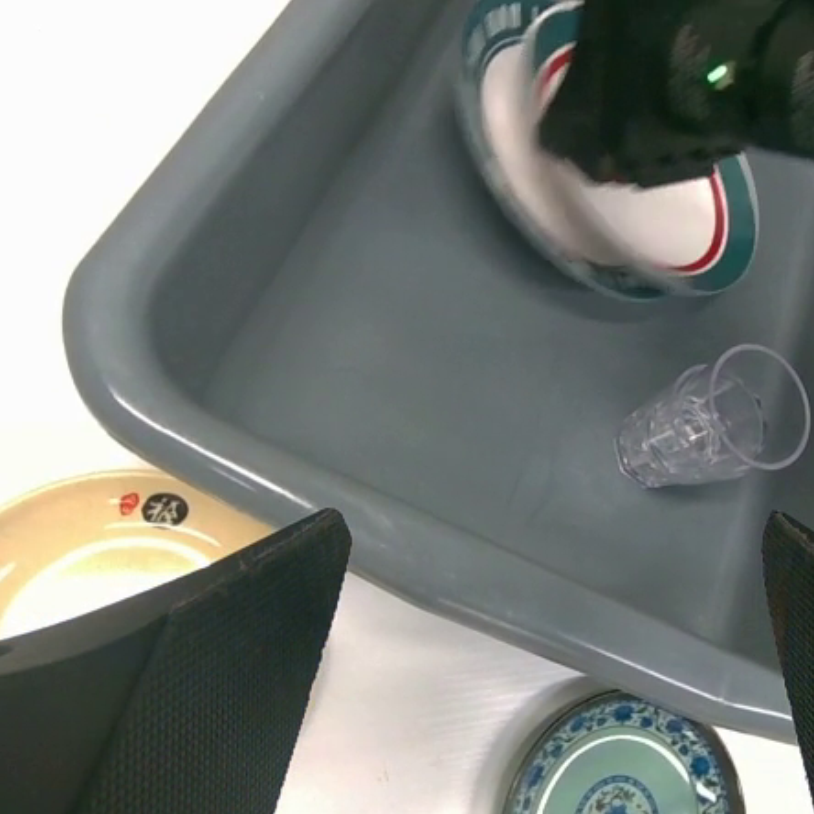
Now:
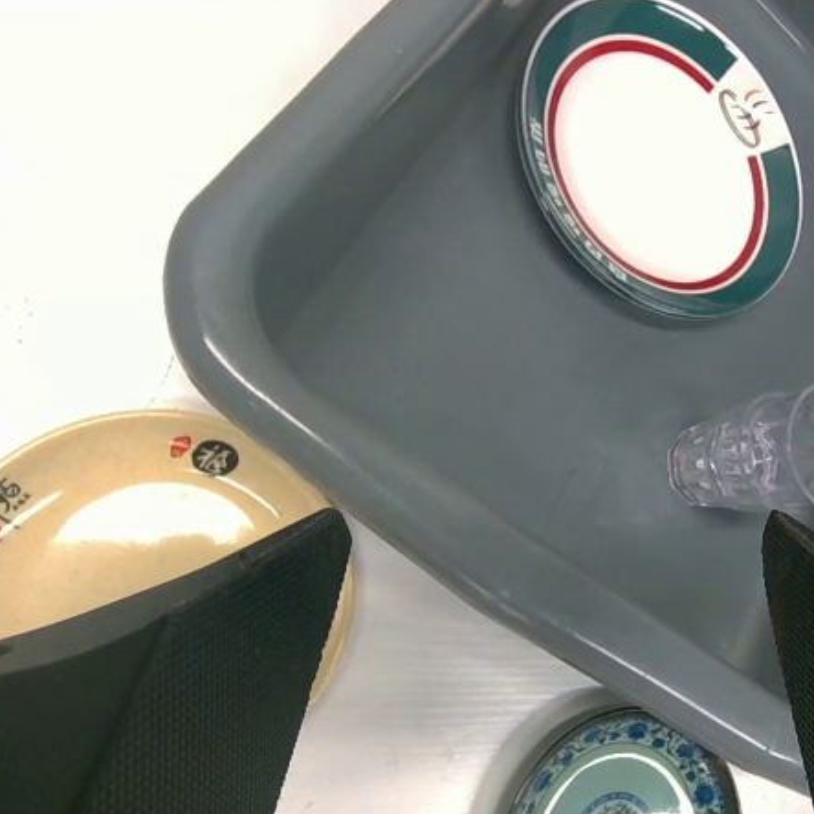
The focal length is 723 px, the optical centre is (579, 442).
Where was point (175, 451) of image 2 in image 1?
[124, 509]
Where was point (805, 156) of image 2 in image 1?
hidden
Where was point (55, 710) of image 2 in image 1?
on the gripper
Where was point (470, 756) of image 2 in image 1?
[459, 762]
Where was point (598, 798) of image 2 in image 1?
[594, 784]
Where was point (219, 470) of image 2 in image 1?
[170, 520]
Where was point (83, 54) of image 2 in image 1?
out of view
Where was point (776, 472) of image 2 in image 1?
[718, 443]
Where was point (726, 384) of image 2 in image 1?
[664, 367]
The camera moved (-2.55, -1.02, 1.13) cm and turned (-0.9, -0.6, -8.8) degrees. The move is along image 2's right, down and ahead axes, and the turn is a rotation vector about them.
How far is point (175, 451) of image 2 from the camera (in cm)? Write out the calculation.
Same point in image 1: (124, 509)
Lens distortion: small
With the camera's turn undone = (124, 509) rotated by (0.9, 0.6, 8.8) degrees = (131, 428)
Shift in x = 131 - 175 = -44 px
Pixels from centre = 131 - 579 = -448 px
Depth = (focal length · move right - pixels from centre · move ahead) / shift = (723 · (-2.55) - (-448) · 1.13) / (-44) = (-1843.65 - (-506.24)) / (-44) = -1337.41 / (-44) = 30.4 cm
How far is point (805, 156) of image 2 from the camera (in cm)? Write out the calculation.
Same point in image 1: hidden, so can't triangulate
Depth ≈ 51.9 cm
